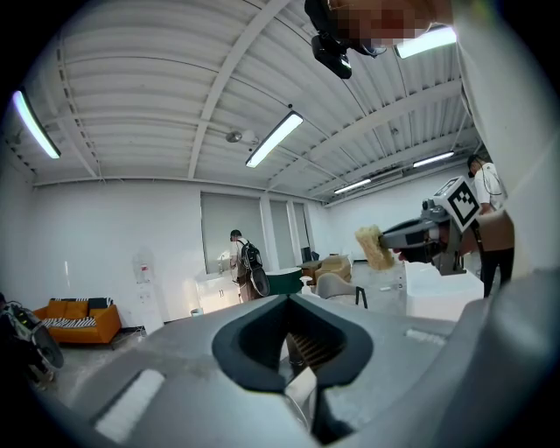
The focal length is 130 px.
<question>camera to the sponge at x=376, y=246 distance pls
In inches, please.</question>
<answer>8.1 in</answer>
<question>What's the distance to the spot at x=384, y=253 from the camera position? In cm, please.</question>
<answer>20.1 cm</answer>
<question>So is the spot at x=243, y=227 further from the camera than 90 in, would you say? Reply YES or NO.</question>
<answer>YES</answer>
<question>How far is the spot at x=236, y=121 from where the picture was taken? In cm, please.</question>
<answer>140.3 cm</answer>
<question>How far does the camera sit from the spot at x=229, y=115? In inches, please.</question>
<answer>50.5 in</answer>
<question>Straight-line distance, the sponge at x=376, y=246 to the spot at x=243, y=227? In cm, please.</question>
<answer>305.3 cm</answer>
